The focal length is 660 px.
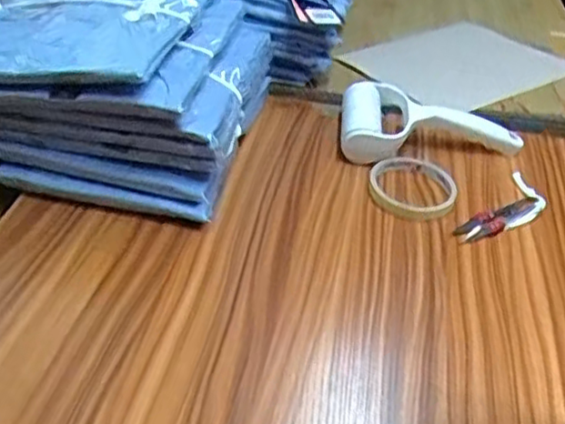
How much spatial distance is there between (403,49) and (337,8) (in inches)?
8.97

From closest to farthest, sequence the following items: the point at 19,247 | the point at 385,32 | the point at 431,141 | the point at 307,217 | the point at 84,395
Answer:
the point at 84,395
the point at 19,247
the point at 307,217
the point at 431,141
the point at 385,32

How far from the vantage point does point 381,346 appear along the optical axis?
50.1 cm

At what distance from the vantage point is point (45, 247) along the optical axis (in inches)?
22.12

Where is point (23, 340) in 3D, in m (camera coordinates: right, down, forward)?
(-0.192, 0.095, 0.476)

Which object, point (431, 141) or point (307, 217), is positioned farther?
point (431, 141)

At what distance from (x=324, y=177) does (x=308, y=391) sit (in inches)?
10.58

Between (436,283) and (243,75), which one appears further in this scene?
(243,75)

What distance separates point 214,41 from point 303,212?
19.9cm

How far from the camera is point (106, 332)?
0.49 metres

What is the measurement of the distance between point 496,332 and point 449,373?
0.208 ft

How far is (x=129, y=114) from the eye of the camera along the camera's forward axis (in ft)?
1.79

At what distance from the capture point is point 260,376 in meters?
0.47

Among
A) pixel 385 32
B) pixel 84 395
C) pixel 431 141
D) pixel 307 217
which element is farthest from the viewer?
pixel 385 32

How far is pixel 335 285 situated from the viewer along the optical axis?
1.816ft

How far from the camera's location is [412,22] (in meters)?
1.02

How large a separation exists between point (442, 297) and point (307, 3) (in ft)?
1.28

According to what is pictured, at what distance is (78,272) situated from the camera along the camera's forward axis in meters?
0.55

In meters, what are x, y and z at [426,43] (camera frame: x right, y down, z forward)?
(0.213, -0.251, 0.989)

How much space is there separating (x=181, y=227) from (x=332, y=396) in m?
0.21

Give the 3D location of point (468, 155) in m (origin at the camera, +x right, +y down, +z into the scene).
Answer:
(0.201, -0.062, 0.725)

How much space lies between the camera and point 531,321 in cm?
53.5

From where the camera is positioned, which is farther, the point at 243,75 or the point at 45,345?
the point at 243,75
